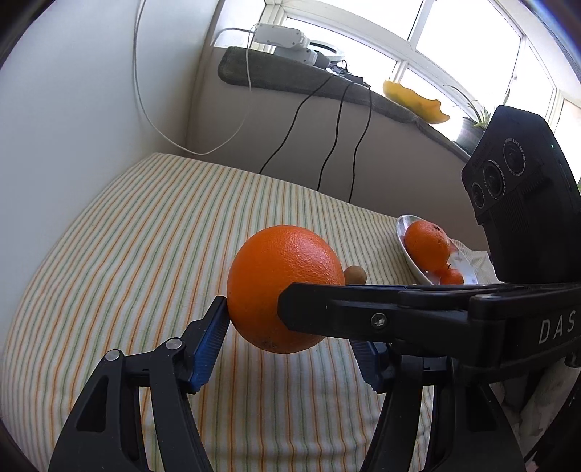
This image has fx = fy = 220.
How much more remote from the camera is the spot at pixel (306, 264) than the spot at pixel (367, 335) (cm)? Format: JSON -> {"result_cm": 3.9}
Quick one: depth of the spot at pixel (307, 61) (cm)? Format: JSON -> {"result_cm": 34.3}
How far from the camera would you say the spot at pixel (187, 215) is (cm)? Format: JSON -> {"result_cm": 22.1}
How much distance separates the camera from the spot at pixel (393, 74) (cm)? Format: JSON -> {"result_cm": 86.3}
